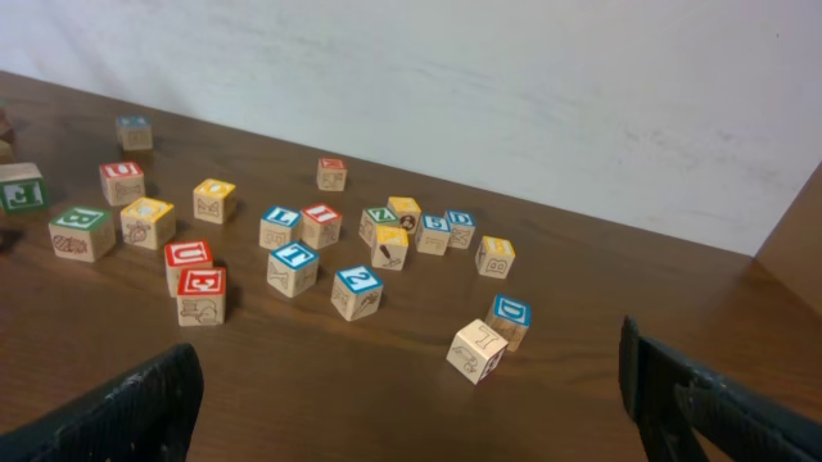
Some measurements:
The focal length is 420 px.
Would you say the block at (478, 347) is less than 10 centimeters from the gripper's fingertips? Answer: No.
How far does the hand need to go straight ahead to be even with the red-lettered cube at (201, 289)? (Unit: cm) No need to be exact. Just the number. Answer: 17
How big is the sideways gap from the hand to the red-lettered cube at (201, 289), and which way? (Unit: cm) No need to be exact. Just the number. Use signs: + is right. Answer: -14
